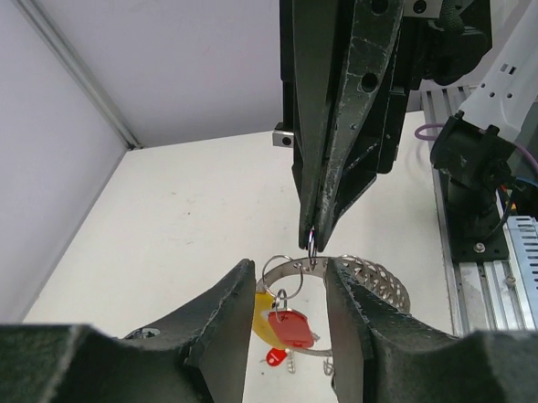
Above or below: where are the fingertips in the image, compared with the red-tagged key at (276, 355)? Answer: above
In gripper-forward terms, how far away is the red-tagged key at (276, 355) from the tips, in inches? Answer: 3.2
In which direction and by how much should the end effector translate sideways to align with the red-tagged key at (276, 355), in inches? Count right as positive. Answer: -0.8
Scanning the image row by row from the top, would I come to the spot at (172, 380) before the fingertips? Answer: no
